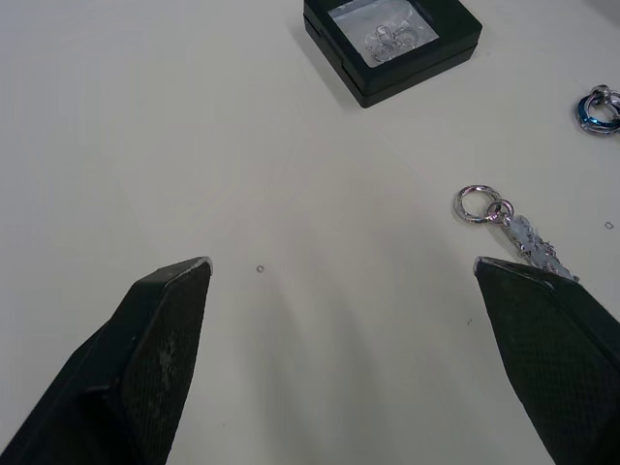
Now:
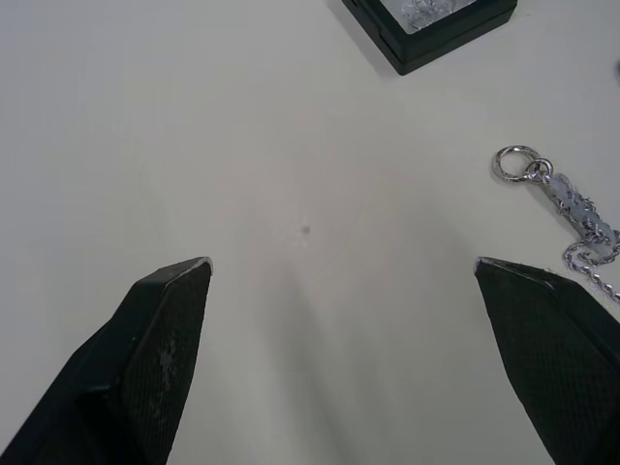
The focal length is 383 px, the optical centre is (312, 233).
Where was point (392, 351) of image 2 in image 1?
[349, 405]
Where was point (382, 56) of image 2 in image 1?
[344, 87]
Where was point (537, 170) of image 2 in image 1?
[498, 212]
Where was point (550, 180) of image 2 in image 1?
[511, 222]
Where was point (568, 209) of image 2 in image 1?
[528, 253]
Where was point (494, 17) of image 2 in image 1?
[456, 55]
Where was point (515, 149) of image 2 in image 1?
[477, 189]
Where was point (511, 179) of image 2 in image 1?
[472, 220]
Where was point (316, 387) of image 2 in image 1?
[266, 446]
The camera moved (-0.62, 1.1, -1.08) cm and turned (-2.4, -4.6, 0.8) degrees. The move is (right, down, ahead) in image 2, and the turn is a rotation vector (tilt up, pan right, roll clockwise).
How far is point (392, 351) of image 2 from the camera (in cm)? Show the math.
Same point in image 1: (349, 405)
Lens distortion: small
With the camera's turn undone = (349, 405) rotated by (2.4, 4.6, -0.8) degrees = (382, 387)
Shift in y = 387 - 351 = 36 px
Pixels from centre = 387 - 233 = 154 px
Depth = (focal length * move down - pixels from centre * move ahead) / shift = (383 * 1.1 - 154 * (-1.08)) / 36 = (421.3 - (-166.32)) / 36 = 587.62 / 36 = 16.3 cm
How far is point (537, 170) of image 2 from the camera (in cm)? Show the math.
Same point in image 1: (498, 212)
Lens distortion: small
With the camera's turn undone = (498, 212) rotated by (2.4, 4.6, -0.8) degrees = (538, 192)
Shift in y = 192 - 170 = 22 px
Pixels from centre = 192 - 233 = -41 px
Depth = (focal length * move down - pixels from centre * move ahead) / shift = (383 * 1.1 - (-41) * (-1.08)) / 22 = (421.3 - 44.28) / 22 = 377.02 / 22 = 17.1 cm
